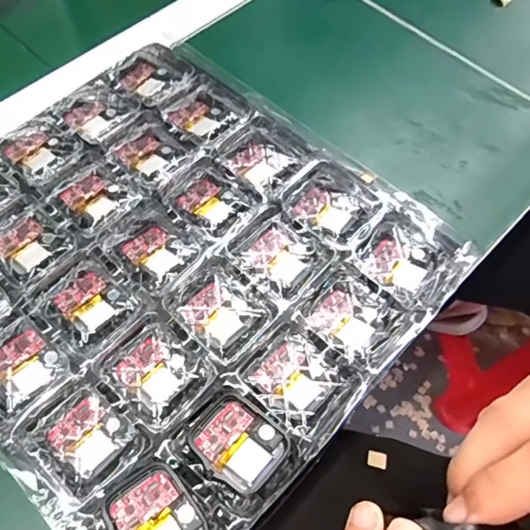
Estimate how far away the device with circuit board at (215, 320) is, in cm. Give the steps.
Endpoints: (188, 282), (253, 341)
Physical size ≈ 5.0 cm
Apparent size = √((253 − 188)² + (341 − 282)²) = 88 px
Focal length ≈ 460 px
Depth = focal length × physical size / apparent size = 460 × 5.0 / 88 = 26.1 cm
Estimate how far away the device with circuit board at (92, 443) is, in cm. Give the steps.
Endpoints: (47, 473), (117, 412)
Physical size ≈ 4.7 cm
Apparent size = √((117 − 47)² + (473 − 412)²) = 93 px
Depth = focal length × physical size / apparent size = 460 × 4.7 / 93 = 23.2 cm
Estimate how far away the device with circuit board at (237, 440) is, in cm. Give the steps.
Endpoints: (204, 416), (274, 472)
Physical size ≈ 4.4 cm
Apparent size = √((274 − 204)² + (472 − 416)²) = 90 px
Depth = focal length × physical size / apparent size = 460 × 4.4 / 90 = 22.5 cm
